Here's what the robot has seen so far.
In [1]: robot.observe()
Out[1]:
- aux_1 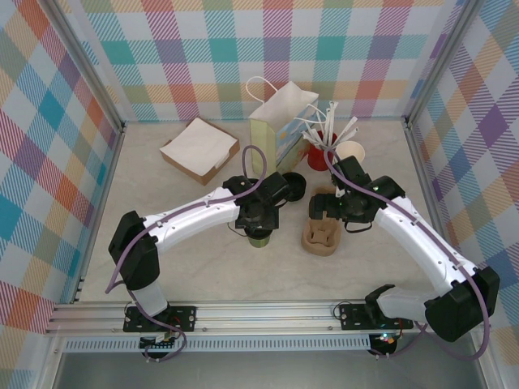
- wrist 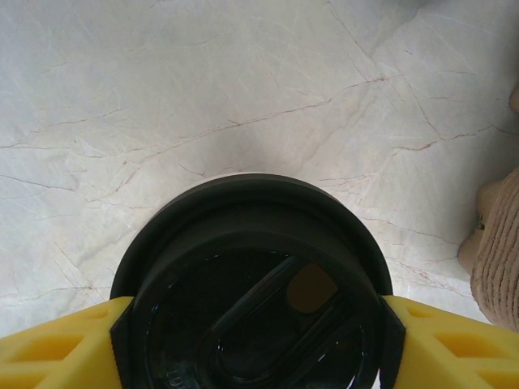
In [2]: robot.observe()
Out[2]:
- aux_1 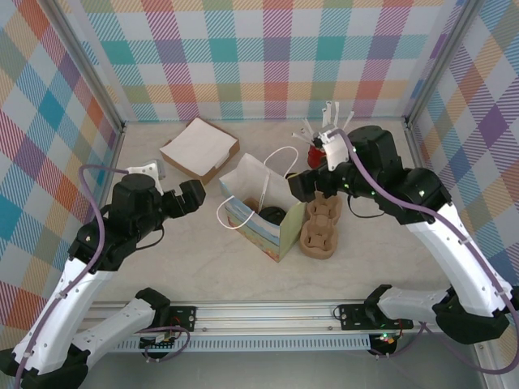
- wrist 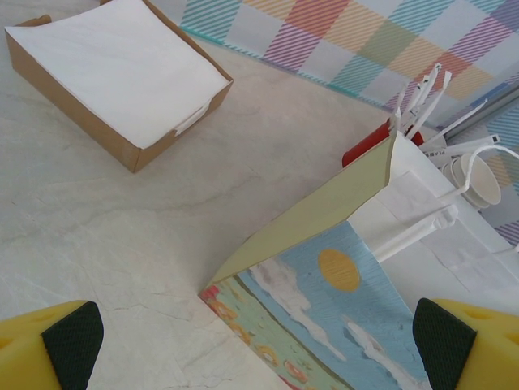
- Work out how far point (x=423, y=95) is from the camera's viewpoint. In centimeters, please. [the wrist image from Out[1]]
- Around 20.5 centimetres
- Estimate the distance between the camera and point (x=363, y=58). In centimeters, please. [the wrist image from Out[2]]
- Around 68.1 centimetres
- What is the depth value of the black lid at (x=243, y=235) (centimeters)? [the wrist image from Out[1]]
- Around 8.2 centimetres
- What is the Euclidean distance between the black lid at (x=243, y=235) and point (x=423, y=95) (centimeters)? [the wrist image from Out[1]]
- Around 18.3 centimetres
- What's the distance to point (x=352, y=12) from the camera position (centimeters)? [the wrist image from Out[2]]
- Around 58.6 centimetres
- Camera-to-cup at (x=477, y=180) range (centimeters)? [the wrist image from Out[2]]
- Around 47.7 centimetres
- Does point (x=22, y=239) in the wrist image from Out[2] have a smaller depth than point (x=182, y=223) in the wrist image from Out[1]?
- No
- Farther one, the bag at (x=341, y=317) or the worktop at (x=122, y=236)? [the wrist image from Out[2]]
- The worktop
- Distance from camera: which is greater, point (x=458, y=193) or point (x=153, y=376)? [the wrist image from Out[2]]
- Point (x=153, y=376)
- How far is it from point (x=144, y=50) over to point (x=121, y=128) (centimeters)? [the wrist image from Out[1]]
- Around 5.0 centimetres
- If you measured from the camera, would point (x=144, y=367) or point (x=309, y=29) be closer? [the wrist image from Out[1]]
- Point (x=144, y=367)
